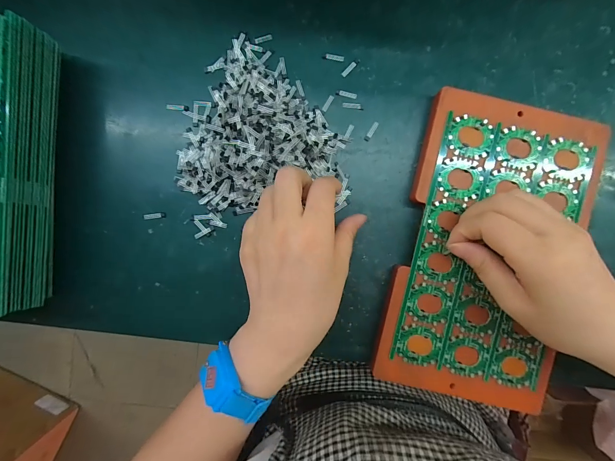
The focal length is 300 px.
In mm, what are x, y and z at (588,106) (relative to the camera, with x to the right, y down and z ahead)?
(237, -104, 251)

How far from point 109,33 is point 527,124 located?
13.93 inches

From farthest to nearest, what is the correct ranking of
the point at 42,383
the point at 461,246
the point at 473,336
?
the point at 42,383
the point at 473,336
the point at 461,246

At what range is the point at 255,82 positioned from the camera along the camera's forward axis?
0.237m

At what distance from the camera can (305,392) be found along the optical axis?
0.316 meters

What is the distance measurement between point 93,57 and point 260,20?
0.144 metres

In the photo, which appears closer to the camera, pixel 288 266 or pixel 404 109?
pixel 288 266

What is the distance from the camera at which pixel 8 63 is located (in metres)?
0.200

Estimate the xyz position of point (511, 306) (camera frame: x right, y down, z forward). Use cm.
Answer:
(13.6, 5.1, 19.8)

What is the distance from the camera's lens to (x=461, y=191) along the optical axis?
23.7 centimetres

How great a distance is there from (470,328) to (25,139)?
0.364 meters

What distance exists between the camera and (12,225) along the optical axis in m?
0.208

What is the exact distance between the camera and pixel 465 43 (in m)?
0.250

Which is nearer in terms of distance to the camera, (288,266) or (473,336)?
(288,266)

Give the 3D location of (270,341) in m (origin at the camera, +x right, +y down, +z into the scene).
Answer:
(-0.025, 0.075, 0.201)

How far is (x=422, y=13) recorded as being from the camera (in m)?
0.248

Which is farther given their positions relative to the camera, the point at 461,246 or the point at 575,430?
the point at 575,430

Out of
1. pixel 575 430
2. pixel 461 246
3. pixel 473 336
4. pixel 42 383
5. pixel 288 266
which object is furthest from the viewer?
pixel 42 383

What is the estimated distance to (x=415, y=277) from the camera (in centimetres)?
23.9

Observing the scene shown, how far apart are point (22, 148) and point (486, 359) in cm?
38.5

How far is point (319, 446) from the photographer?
0.202 metres

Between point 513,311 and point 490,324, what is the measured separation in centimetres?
4.9

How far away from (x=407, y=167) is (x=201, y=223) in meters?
0.181
